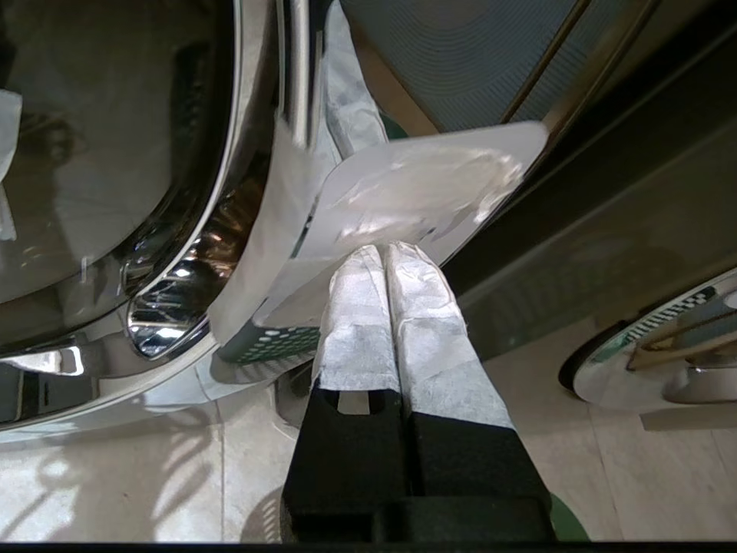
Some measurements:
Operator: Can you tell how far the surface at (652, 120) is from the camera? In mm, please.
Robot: 187 millimetres
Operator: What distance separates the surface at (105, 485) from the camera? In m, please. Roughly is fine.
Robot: 0.59 metres
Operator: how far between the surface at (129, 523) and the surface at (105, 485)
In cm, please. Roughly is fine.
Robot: 5 centimetres
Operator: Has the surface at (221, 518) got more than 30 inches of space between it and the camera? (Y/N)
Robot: N
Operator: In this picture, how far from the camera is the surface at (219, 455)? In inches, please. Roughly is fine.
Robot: 26 inches
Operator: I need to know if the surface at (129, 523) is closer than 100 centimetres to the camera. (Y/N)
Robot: Y
